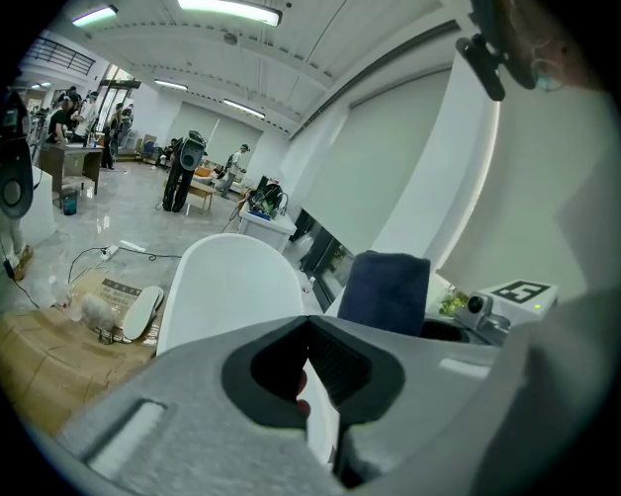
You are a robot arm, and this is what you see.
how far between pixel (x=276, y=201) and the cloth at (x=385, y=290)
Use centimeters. 173.2 cm
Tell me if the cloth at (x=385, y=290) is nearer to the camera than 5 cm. No
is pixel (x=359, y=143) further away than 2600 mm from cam No
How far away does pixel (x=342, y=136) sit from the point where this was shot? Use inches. 62.1 in
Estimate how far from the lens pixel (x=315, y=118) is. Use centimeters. 261.2 cm
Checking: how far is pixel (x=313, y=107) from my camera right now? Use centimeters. 236.1 cm
